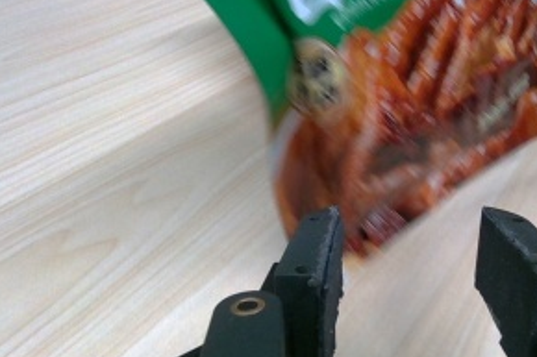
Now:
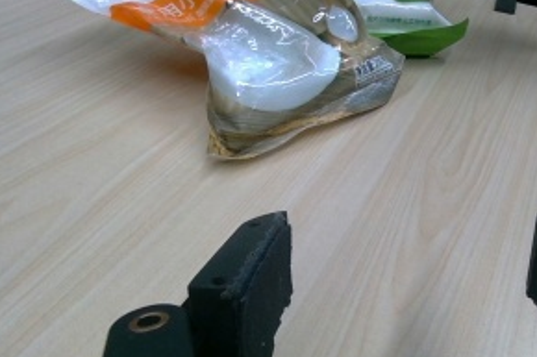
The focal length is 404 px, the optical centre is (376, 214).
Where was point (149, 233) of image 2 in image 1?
[262, 233]
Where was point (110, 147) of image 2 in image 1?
[231, 138]
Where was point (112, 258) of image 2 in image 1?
[228, 252]
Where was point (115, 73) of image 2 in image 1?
[239, 63]
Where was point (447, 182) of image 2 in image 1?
out of view
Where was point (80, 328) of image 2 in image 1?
[197, 320]
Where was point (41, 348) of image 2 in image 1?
[163, 333]
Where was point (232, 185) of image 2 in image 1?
hidden
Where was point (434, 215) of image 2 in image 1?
out of view
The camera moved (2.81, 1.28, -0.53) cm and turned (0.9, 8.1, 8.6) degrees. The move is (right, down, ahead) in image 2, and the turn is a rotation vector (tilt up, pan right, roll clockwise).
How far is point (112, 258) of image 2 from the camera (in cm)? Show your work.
In image 1: (228, 252)
Lens distortion: small
Without the rotation = (228, 252) rotated by (-0.9, -8.1, -8.6) degrees = (168, 289)
Disparity in x = 168 - 112 = 56 px
Pixels from centre = 168 - 376 = -208 px
Depth = (focal length * move right - pixels from centre * move ahead) / disparity = (404 * 2.81 - (-208) * (-0.53)) / 56 = (1135.24 - 110.24) / 56 = 1025 / 56 = 18.3 cm
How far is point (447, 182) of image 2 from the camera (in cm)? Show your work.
In image 1: out of view, so can't triangulate
Estimated depth: about 22.8 cm
